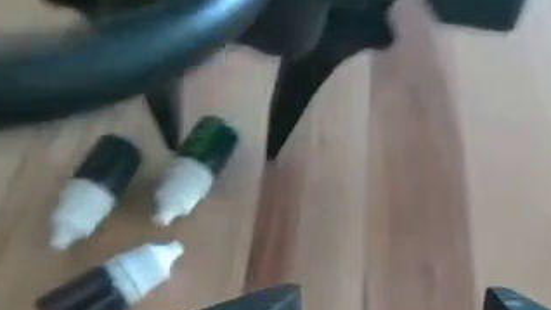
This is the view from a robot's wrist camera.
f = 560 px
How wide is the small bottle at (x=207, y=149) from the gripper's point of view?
1.8 cm.
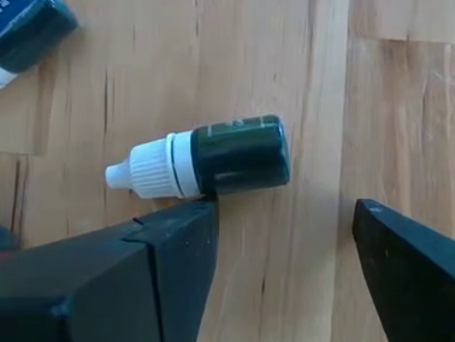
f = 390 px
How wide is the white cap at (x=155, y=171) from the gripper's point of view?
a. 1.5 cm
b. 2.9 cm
a
